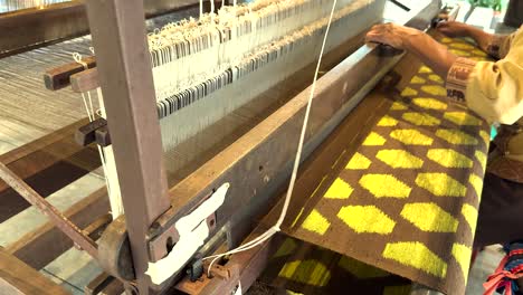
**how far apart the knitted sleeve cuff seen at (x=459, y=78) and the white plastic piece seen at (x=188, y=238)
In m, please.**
1.06 m.

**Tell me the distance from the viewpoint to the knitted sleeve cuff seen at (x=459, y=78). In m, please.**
1.92 m.

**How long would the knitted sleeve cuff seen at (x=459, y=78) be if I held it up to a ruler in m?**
0.12 m.

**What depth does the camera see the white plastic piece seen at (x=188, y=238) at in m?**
1.23 m.

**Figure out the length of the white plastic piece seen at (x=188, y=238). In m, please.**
0.23 m.

